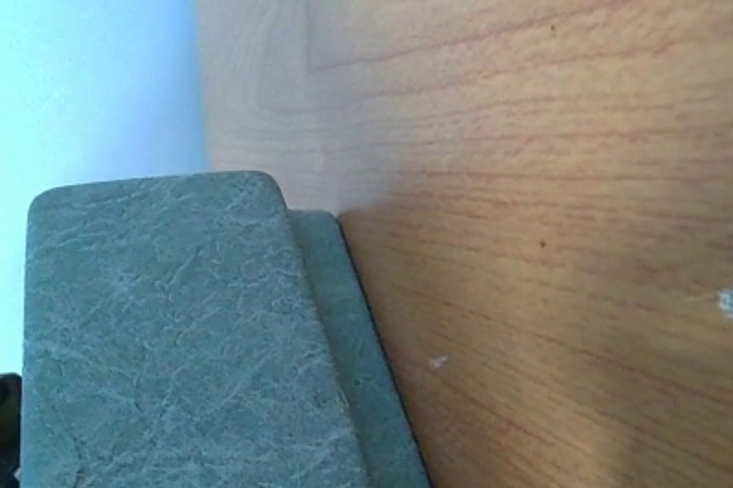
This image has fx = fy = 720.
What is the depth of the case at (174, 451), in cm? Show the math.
Real size ≈ 8.3 cm
Opposite edges: (23, 452), (418, 450)
Apparent size = √((418 − 23)² + (452 − 450)²) = 395 px
Distance from the camera = focal length × real size ÷ apparent size = 720 × 8.3 ÷ 395 = 15.1 cm
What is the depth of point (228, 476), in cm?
13.9
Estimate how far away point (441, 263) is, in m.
0.152
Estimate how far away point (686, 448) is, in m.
0.086
